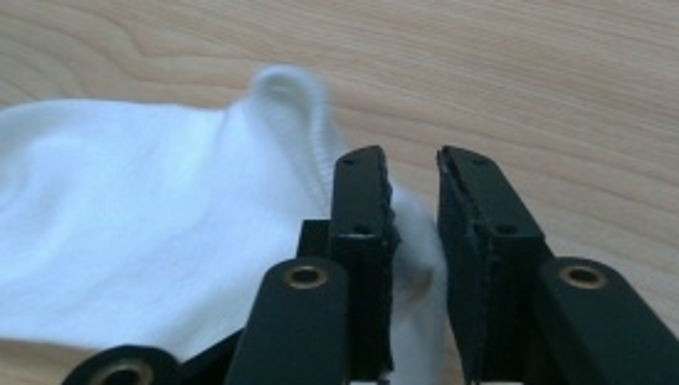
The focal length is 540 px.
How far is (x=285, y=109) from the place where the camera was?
0.15 metres

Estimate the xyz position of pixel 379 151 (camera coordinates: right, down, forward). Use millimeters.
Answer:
(8, -8, 103)

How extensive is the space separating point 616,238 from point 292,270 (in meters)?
0.10

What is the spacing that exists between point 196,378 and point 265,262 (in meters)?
0.06

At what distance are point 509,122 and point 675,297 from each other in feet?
0.21

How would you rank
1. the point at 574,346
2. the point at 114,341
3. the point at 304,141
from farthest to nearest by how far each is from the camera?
the point at 304,141
the point at 114,341
the point at 574,346

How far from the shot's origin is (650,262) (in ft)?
0.42

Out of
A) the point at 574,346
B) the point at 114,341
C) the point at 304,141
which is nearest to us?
the point at 574,346

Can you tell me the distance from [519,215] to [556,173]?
74 mm

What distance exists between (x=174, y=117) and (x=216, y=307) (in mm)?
77

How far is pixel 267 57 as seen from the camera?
0.616 feet

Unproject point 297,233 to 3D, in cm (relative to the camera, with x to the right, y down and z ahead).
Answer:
(-0.9, 0.9, 12.4)

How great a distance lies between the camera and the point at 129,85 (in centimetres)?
19.3

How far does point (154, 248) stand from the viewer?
0.457 ft

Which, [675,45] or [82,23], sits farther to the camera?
[82,23]

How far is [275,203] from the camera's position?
0.436 feet

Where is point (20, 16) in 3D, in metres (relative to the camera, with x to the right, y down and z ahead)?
(-0.134, -0.075, 0.226)

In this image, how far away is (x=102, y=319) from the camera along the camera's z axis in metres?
0.12

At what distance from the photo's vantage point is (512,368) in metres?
0.08

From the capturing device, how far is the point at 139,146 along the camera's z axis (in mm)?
168

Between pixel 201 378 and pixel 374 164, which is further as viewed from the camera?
pixel 374 164

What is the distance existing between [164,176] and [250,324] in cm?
10.7

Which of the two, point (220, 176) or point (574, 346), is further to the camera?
point (220, 176)
